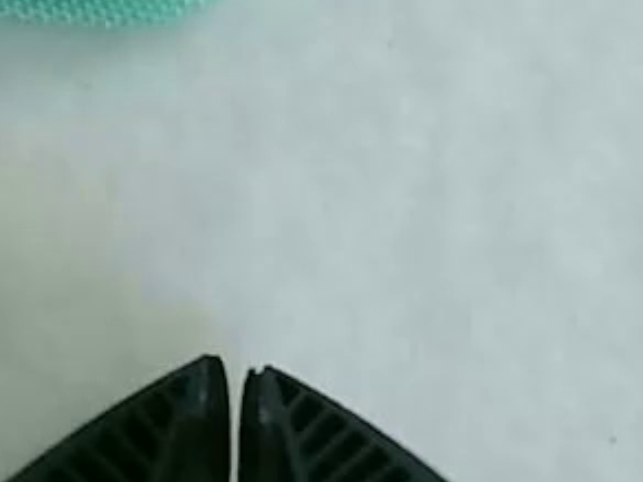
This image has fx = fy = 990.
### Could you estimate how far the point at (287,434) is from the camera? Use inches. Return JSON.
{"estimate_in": 4.7}

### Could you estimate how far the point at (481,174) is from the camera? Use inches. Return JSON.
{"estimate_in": 7.0}

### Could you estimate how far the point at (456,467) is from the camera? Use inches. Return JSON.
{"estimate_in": 6.8}

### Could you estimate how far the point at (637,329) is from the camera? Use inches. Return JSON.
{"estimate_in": 7.2}

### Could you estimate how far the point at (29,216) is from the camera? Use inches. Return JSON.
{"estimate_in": 6.3}

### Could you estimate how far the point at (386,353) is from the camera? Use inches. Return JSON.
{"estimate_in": 6.7}

